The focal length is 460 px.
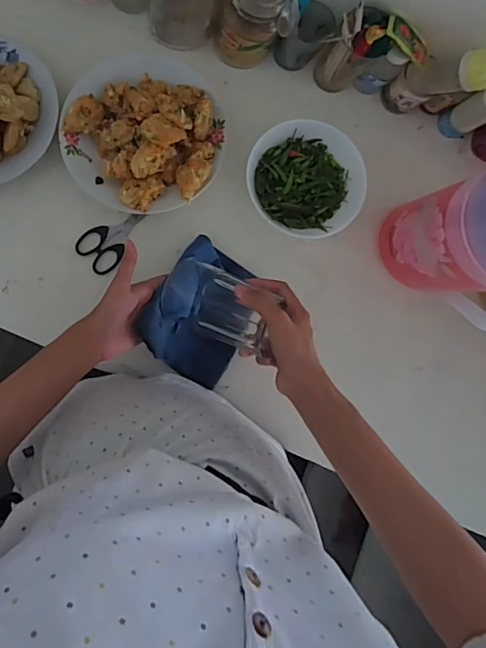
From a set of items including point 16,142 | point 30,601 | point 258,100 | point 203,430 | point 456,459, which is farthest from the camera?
point 456,459

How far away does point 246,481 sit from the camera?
0.404m

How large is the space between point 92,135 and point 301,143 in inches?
10.46

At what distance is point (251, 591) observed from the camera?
0.275m

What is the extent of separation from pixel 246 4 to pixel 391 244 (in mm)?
331

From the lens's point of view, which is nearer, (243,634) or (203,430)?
(243,634)

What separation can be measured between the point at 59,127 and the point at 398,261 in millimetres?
441

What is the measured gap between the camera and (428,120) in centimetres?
63.7

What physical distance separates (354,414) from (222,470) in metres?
0.125

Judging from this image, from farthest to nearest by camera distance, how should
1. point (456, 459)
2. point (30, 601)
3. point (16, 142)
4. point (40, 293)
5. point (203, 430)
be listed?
point (456, 459) > point (40, 293) > point (16, 142) > point (203, 430) > point (30, 601)

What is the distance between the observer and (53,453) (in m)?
0.402

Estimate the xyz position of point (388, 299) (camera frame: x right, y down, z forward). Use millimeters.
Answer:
(174, -41, 635)

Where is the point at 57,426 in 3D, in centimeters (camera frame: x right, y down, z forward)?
(-17.5, 9.1, 42.9)

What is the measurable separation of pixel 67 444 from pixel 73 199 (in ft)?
0.946

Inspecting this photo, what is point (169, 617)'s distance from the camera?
23.7 cm

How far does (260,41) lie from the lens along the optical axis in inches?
20.43

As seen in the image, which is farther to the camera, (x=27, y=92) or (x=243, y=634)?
(x=27, y=92)

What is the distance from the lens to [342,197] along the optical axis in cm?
59.4

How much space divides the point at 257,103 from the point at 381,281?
286 millimetres

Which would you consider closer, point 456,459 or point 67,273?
point 67,273

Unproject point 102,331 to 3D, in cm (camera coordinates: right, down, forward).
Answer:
(-14.6, 0.5, 46.2)

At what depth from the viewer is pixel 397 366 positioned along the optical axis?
65.3 cm

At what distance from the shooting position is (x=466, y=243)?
0.464 m
